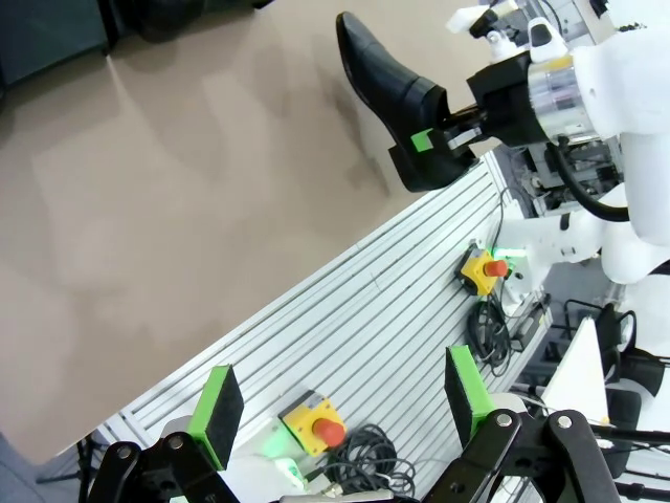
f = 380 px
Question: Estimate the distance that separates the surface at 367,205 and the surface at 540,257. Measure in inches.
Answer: 20.4 in.

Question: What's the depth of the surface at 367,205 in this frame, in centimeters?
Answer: 53.3 cm.

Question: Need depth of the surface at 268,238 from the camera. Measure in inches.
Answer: 17.7 in.

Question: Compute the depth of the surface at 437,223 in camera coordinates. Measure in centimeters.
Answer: 80.3 cm.

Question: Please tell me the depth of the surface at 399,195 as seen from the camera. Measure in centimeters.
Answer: 56.8 cm.

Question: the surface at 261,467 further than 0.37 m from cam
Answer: Yes.

